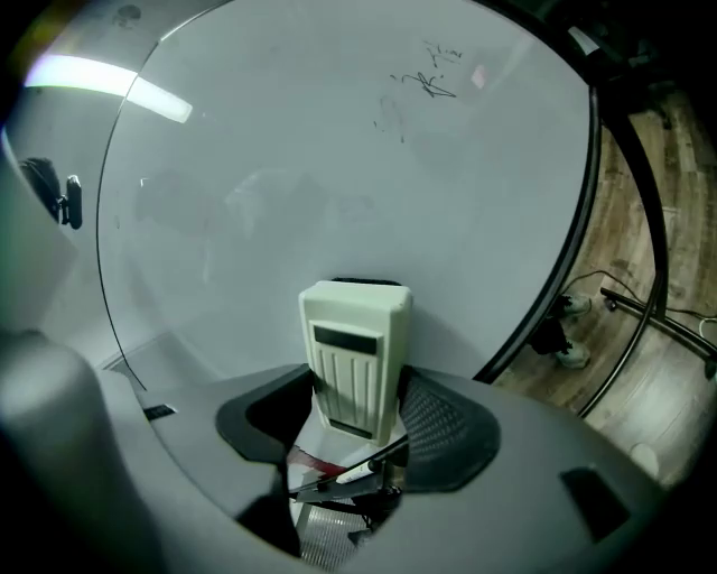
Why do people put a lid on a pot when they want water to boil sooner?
The lid keeps heat and steam in, so the water warms up faster.
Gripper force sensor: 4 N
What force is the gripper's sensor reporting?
4 N
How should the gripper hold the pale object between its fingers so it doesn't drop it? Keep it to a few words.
Firmly, by its two sides
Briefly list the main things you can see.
Whiteboard, pale held object, gripper fingers, wooden floor, shoes
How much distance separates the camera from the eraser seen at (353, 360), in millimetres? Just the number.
86
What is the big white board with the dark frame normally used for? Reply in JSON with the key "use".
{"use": "writing and drawing with dry-erase markers"}
